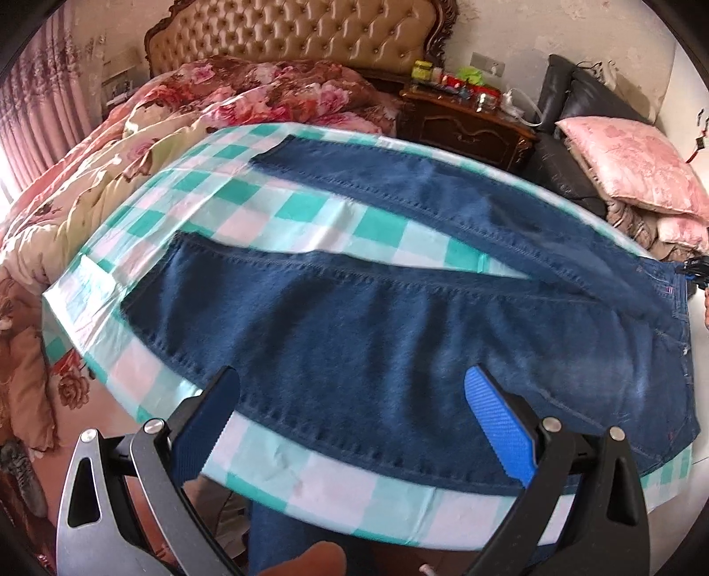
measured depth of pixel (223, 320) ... 247 millimetres.
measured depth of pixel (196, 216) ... 337 millimetres.
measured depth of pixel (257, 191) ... 378 millimetres.
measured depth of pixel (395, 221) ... 345 millimetres.
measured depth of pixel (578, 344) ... 237 millimetres.
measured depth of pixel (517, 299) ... 269 millimetres.
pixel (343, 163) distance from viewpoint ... 420 millimetres.
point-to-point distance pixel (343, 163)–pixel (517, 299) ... 336 millimetres.
